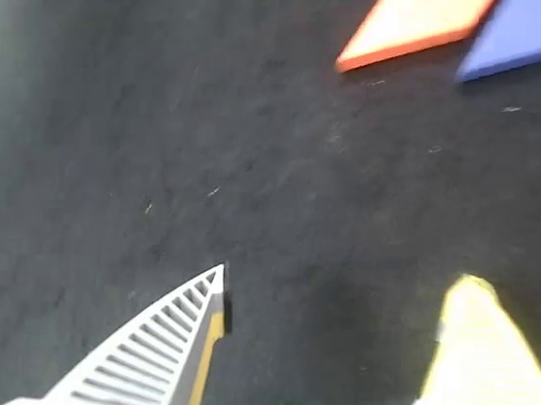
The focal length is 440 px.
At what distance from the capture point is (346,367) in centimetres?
15.4

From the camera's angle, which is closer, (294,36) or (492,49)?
(492,49)

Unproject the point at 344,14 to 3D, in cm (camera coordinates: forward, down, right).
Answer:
(18.7, -7.9, 3.1)

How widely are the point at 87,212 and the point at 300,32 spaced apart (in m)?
0.117

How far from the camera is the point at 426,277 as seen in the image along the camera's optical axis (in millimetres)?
158

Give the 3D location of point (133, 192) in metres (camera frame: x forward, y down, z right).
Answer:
(0.181, -0.004, -0.057)

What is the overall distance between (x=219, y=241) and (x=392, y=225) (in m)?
0.065

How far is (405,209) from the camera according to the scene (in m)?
0.164

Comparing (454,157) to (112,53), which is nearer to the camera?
(454,157)

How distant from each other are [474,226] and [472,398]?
8.7cm

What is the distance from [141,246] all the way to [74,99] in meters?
0.076

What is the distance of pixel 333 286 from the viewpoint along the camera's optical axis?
0.161 m

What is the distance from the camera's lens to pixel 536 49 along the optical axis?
0.542 feet

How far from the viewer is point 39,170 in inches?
7.46

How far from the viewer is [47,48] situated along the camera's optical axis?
205mm

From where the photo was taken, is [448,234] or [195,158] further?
[195,158]

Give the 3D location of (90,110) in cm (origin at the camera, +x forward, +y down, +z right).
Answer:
(19.3, -4.1, -8.0)

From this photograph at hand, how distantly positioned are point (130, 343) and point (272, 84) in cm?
12.4

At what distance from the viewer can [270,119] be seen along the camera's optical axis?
0.590ft

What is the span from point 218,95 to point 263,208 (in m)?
0.053

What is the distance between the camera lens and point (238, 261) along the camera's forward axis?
16.8 centimetres
